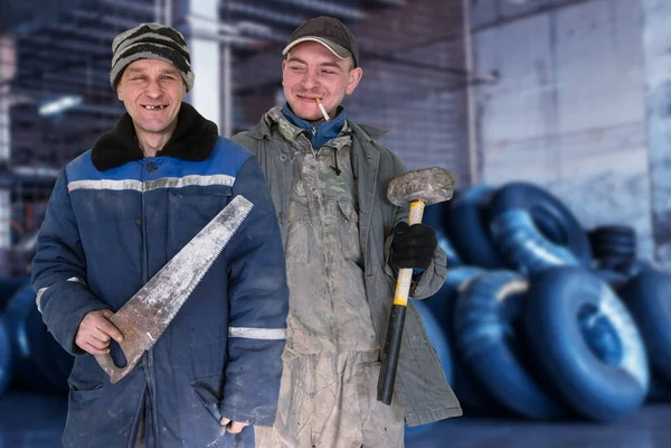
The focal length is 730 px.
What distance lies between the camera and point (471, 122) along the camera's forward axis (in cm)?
747

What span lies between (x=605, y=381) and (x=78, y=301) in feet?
11.0

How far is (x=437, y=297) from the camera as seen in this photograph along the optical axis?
14.7 ft

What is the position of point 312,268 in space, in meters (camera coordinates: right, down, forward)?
(-0.05, 0.10, 1.68)

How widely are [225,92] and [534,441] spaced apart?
10.0ft

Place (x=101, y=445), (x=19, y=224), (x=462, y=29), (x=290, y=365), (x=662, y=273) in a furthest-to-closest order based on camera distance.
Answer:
1. (x=19, y=224)
2. (x=462, y=29)
3. (x=662, y=273)
4. (x=290, y=365)
5. (x=101, y=445)

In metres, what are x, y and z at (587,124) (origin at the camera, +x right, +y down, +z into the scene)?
(2.28, -0.89, 6.64)

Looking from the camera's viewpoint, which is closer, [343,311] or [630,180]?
[343,311]

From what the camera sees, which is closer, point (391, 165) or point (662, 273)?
point (391, 165)

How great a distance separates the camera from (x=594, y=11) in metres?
6.63

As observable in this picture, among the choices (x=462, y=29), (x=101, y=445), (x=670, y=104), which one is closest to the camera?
(x=101, y=445)

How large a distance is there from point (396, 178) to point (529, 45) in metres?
5.87

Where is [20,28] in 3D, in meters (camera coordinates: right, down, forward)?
(-3.31, -2.05, 7.72)

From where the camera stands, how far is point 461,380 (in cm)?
425

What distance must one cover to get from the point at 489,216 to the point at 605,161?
5.39ft

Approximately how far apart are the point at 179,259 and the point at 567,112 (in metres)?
6.08

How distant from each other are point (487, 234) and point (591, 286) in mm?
1329

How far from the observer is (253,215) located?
1.37 metres

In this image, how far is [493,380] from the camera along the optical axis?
4016mm

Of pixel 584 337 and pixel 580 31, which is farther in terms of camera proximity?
pixel 580 31

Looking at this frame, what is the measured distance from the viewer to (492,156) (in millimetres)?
7312

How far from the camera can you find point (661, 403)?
4598 millimetres

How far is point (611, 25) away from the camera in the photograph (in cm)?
650
